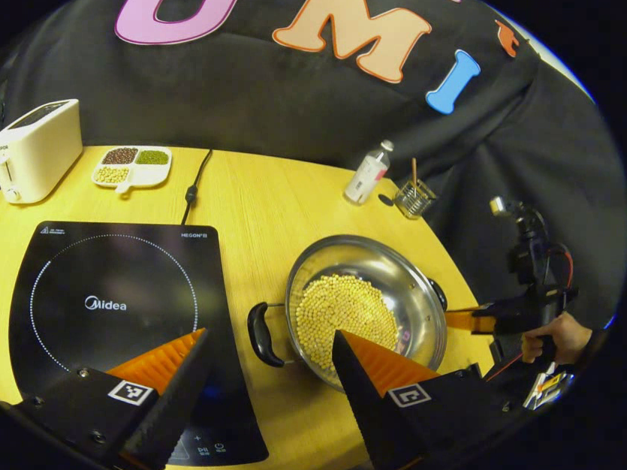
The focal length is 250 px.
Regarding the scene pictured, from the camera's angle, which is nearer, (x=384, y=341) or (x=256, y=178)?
(x=384, y=341)

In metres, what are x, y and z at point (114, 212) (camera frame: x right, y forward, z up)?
(-0.306, 0.278, 0.040)

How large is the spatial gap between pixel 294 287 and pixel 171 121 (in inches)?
18.44

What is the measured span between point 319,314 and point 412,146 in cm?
66.9

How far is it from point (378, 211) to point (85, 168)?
0.68 metres

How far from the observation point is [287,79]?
40.8 cm

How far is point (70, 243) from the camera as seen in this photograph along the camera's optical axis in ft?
0.57

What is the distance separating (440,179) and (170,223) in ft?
3.17

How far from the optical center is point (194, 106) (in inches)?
15.49

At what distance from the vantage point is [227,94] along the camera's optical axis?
39.7cm

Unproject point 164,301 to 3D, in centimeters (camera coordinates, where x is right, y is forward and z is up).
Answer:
(-14.6, 19.6, -7.7)

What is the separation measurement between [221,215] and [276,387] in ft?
0.98

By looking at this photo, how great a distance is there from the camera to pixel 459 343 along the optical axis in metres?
0.40

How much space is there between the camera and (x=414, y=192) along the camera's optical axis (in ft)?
1.94

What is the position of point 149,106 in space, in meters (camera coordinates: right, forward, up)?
(-0.328, 0.346, 0.314)

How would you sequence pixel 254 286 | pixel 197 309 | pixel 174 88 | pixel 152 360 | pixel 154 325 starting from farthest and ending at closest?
pixel 174 88, pixel 254 286, pixel 197 309, pixel 154 325, pixel 152 360

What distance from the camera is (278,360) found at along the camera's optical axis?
0.19 m

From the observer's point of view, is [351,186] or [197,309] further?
[351,186]

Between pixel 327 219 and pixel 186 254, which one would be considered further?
pixel 327 219

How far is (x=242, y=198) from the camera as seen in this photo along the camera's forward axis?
16.52 inches

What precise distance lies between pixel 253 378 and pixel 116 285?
0.19 meters

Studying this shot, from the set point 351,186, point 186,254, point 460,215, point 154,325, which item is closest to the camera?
point 154,325

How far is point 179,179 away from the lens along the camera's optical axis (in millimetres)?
389
